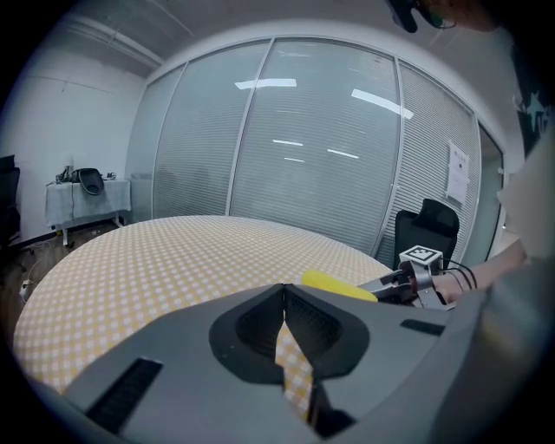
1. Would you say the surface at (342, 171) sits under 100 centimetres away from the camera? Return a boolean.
true
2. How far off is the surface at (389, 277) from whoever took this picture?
roughly 17.6 centimetres
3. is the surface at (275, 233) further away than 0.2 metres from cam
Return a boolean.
true
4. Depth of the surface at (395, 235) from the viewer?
roughly 62.6 centimetres
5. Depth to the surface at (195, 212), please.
roughly 103.8 centimetres
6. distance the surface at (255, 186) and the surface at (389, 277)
roughly 86.7 centimetres
